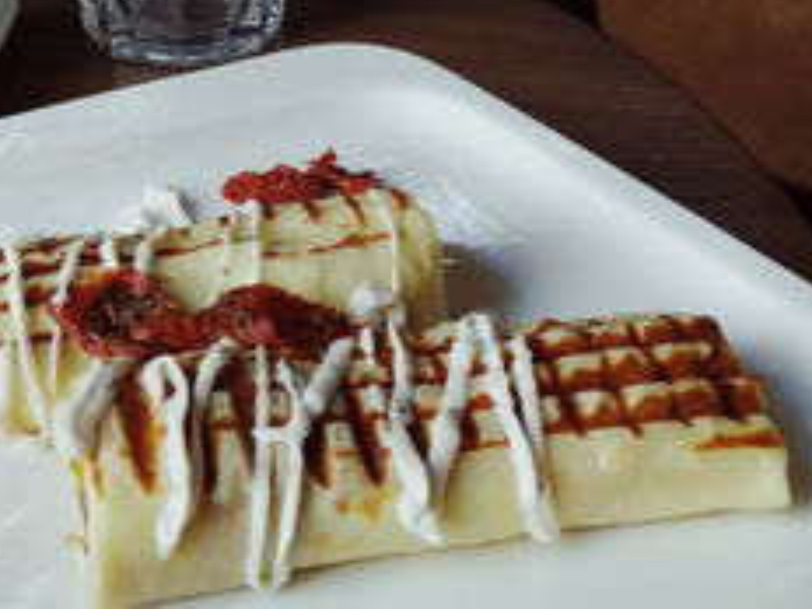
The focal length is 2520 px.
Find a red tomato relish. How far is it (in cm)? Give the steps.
Pixel: (183, 330)
Opposite edges: (50, 309), (351, 327)
Size in the image = sqrt((351 - 50)^2 + (327 - 309)^2) = 302 px
True size: about 6.8 cm
Depth = focal length * true size / size in the image = 2520 * 6.8 / 302 = 56.7 cm
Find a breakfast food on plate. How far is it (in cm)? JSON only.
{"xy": [26, 281], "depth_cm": 58.1}
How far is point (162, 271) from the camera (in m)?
0.587
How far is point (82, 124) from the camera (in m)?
0.670
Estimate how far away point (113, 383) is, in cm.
54.1
